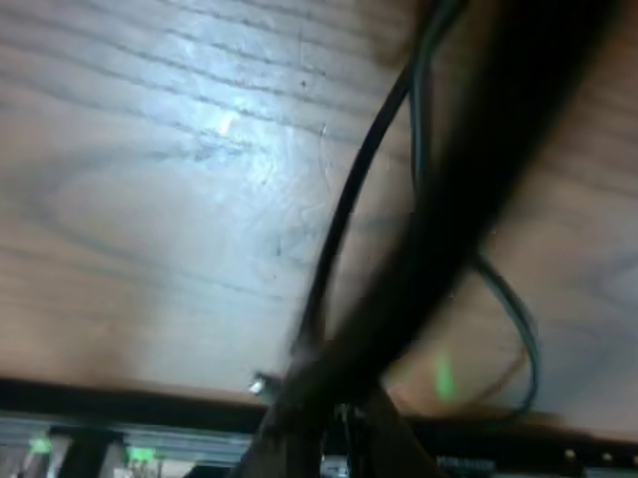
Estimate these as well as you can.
Query: Farther one, pixel 239,450 or pixel 388,278?
A: pixel 239,450 B: pixel 388,278
Result: A
Query: which one is more distant pixel 253,112 or pixel 384,372
A: pixel 384,372 B: pixel 253,112
Result: A
Query: So how far is pixel 424,61 from pixel 206,185?
A: 8.5 cm B: 18.6 cm
Result: A
Query: how about pixel 424,61, is it farther than 7 cm from the camera
A: Yes B: No
Result: A
